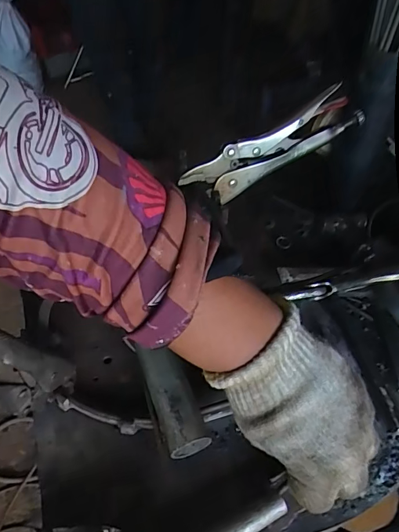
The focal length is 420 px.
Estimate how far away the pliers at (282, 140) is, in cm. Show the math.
Edge pixels: (177, 184), (341, 85)
Actual size across the line of sight ~ 17.6 cm
Size in pixels = sqrt((341 - 177)**2 + (184 - 85)**2) = 192 px
Depth = focal length * actual size / size in pixels = 420 * 17.6 / 192 = 38.5 cm
